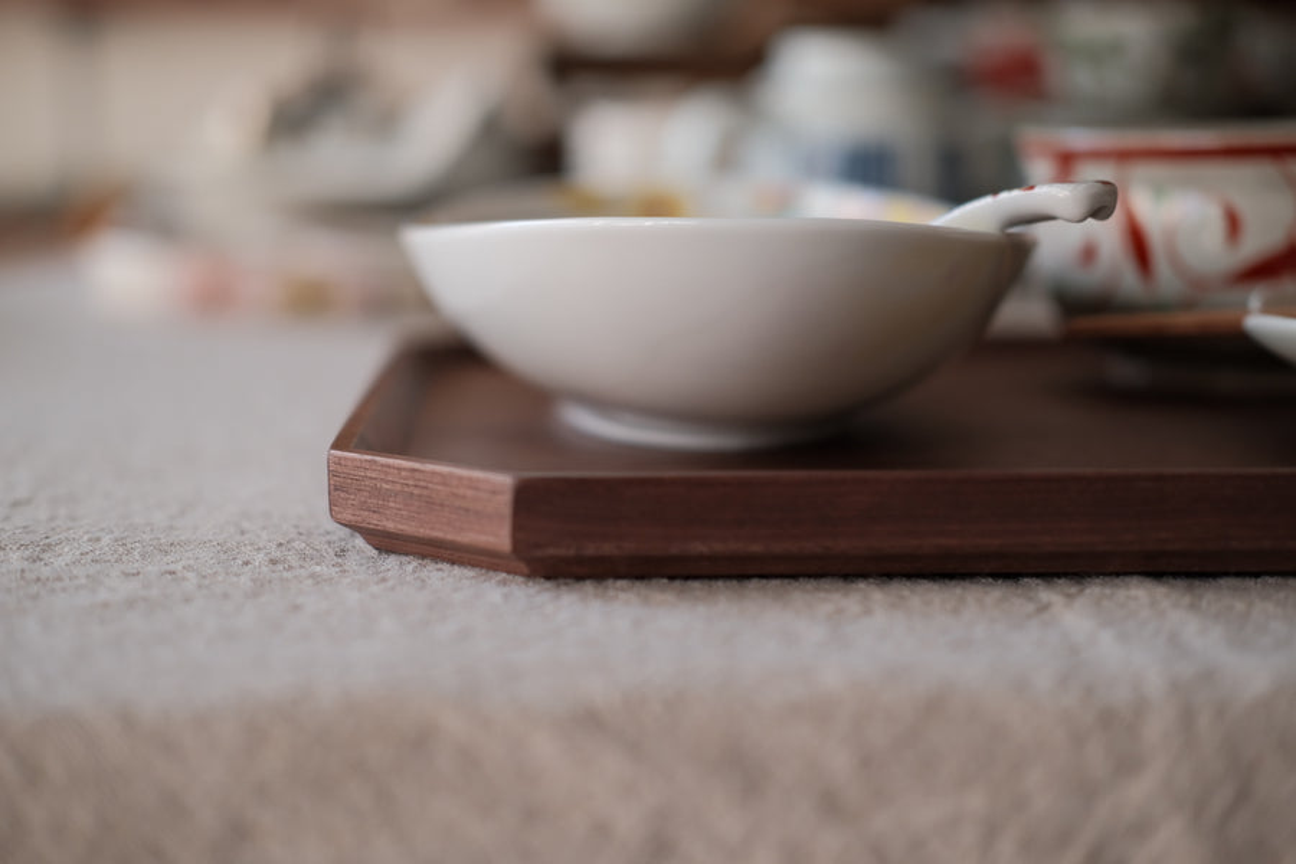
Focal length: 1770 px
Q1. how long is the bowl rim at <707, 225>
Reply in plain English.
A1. It comes to about 5.3 inches.

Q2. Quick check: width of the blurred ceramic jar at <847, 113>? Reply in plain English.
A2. My estimate is 3.9 inches.

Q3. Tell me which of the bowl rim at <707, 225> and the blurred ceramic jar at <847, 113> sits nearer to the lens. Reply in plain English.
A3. That would be the bowl rim.

